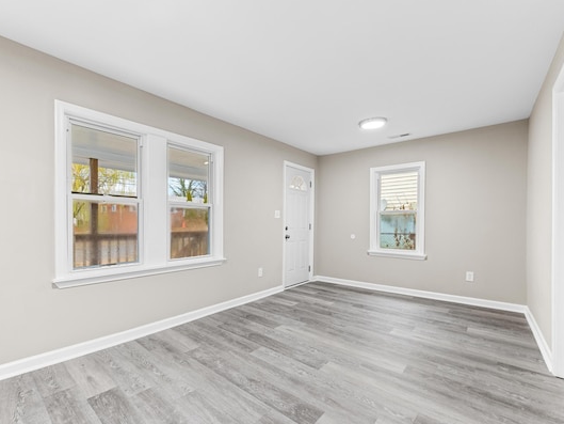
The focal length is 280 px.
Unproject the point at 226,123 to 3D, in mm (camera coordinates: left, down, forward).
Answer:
(786, -1231, 3877)

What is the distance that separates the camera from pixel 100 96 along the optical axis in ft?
8.48

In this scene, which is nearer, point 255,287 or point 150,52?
point 150,52

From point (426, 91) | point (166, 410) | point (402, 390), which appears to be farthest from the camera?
point (426, 91)

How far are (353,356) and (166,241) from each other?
226 centimetres

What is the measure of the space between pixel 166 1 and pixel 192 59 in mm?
633

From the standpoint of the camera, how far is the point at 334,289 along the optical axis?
4.91 meters

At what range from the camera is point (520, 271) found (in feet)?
12.9

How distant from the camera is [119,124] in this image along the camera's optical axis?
8.88ft

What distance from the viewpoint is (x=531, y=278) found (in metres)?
3.51

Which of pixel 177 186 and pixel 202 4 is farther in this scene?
pixel 177 186

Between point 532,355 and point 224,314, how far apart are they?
3.12m

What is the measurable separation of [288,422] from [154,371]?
46.3 inches

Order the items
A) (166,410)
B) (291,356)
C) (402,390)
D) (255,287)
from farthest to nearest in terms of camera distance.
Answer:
(255,287), (291,356), (402,390), (166,410)

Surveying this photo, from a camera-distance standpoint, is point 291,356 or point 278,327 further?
point 278,327

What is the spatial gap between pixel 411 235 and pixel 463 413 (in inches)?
131

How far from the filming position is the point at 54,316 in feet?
7.37

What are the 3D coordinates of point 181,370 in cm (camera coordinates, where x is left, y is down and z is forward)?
(82, 128, 220)

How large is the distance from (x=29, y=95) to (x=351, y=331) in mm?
3706

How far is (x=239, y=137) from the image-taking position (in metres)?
4.06

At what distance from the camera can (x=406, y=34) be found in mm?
2120

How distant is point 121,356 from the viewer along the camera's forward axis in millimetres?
2383

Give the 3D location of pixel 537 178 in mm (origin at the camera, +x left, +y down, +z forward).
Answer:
(-2678, -344, 3125)
